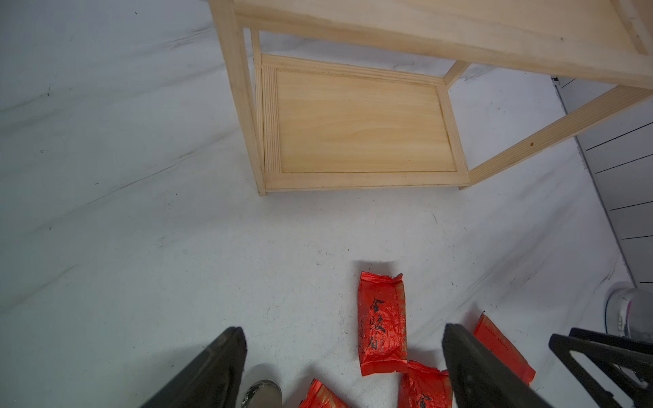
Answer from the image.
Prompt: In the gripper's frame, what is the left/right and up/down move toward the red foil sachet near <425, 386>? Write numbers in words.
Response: right by nine centimetres and down by eighteen centimetres

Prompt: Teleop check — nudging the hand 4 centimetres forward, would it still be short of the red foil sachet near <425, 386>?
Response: yes

